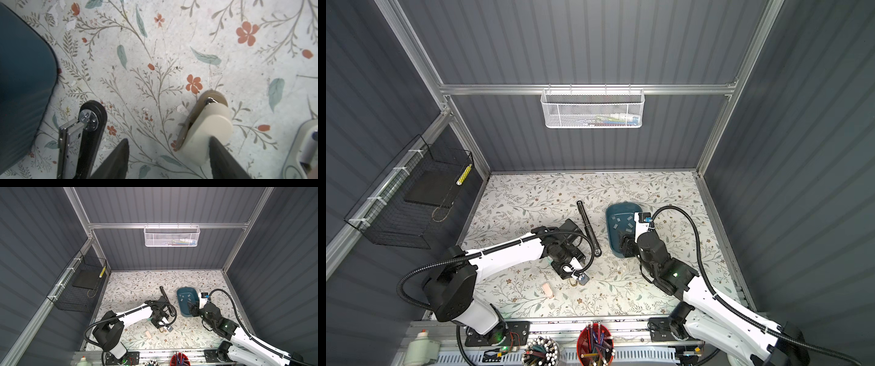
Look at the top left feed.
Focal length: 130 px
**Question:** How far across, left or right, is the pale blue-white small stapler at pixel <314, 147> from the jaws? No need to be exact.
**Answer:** Right by 12 centimeters

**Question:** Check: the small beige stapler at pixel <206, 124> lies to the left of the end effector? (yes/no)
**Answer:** No

